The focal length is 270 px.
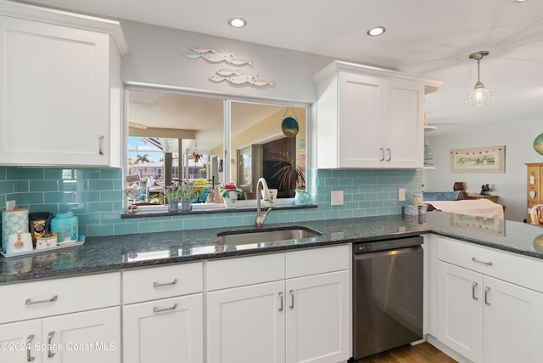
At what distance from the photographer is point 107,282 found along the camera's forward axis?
128cm

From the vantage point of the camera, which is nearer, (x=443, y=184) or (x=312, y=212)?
(x=312, y=212)

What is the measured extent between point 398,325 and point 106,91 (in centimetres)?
237

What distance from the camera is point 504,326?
1.53 m

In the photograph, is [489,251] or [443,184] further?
[443,184]

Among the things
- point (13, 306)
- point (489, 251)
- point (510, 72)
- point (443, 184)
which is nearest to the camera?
point (13, 306)

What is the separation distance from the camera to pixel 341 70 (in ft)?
6.93

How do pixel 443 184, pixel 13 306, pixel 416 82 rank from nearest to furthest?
1. pixel 13 306
2. pixel 416 82
3. pixel 443 184

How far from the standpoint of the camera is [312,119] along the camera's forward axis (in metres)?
2.47

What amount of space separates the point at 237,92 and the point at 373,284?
1.73 meters

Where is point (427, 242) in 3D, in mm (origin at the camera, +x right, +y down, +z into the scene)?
(1142, 448, 1983)

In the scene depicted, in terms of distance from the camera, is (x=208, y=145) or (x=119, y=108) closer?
(x=119, y=108)

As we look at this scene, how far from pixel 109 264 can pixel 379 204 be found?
230cm

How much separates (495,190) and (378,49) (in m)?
6.51

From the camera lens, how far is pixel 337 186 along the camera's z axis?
2.50 m

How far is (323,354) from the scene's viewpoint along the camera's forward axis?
66.7 inches

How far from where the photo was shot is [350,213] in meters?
2.54

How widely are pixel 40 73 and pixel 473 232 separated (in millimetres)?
2773

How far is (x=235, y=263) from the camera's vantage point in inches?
58.6

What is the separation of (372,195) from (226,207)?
1.43 metres

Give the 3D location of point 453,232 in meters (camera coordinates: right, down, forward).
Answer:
(1.25, 0.35, 1.86)

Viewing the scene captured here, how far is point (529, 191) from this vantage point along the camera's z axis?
5.75 meters

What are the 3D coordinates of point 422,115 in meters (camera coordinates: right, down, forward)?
(1.34, -0.59, 2.40)
